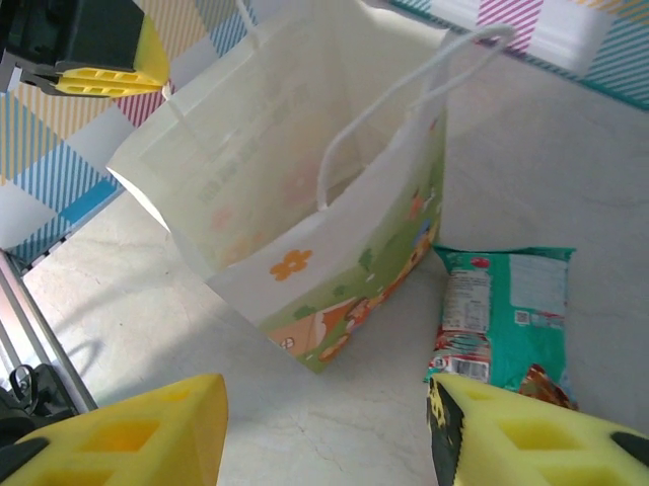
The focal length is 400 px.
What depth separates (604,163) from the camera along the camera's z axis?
46.9 cm

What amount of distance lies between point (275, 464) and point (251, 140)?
307mm

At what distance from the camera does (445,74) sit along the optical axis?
23.9cm

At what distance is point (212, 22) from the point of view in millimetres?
597

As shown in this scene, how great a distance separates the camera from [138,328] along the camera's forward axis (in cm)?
48.1

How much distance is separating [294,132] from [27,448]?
329mm

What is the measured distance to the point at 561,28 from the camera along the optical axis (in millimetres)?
519

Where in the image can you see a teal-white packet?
(508, 303)

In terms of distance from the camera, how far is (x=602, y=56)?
505mm

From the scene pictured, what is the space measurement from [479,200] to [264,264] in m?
0.36

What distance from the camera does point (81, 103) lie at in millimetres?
535

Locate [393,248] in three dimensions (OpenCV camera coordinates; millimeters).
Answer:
(59, 3, 317)

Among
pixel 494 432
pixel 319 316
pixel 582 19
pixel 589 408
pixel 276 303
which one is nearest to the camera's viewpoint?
pixel 494 432

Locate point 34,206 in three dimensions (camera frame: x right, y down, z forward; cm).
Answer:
(-41.6, -5.6, 57.6)

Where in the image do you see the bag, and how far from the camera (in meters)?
(304, 201), 0.443 meters

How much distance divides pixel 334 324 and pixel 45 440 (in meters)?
0.29

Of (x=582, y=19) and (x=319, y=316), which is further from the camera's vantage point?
(x=582, y=19)

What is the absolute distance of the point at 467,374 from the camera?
0.37m

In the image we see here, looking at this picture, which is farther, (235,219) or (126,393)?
(126,393)
